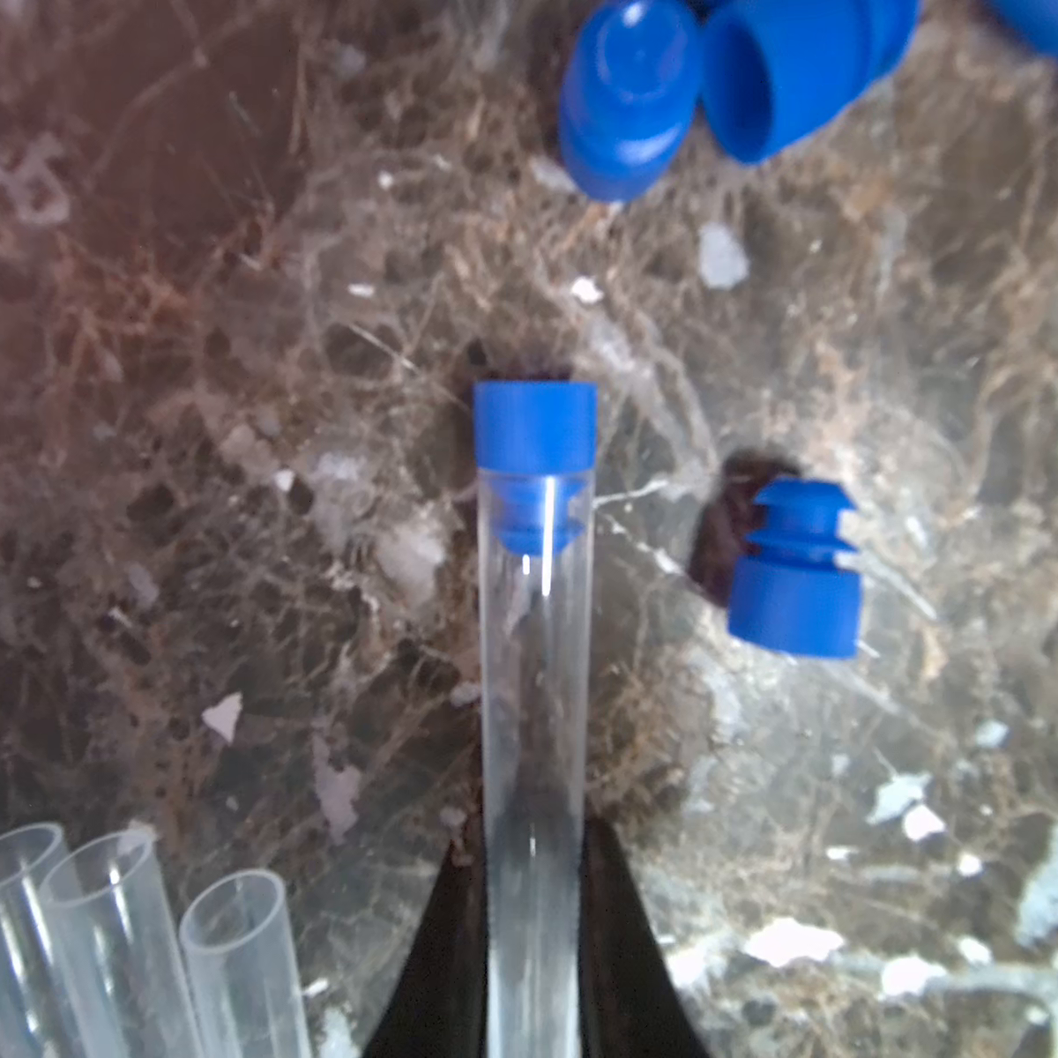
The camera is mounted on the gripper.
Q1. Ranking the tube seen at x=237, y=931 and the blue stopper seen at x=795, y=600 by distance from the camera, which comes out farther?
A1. Out of the tube seen at x=237, y=931 and the blue stopper seen at x=795, y=600, the one further from the camera is the tube.

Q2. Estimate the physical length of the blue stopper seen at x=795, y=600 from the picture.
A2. The estimated length of the blue stopper seen at x=795, y=600 is 0.020 metres.

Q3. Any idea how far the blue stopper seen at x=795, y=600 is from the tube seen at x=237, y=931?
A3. The real-world distance between the blue stopper seen at x=795, y=600 and the tube seen at x=237, y=931 is approximately 0.106 metres.

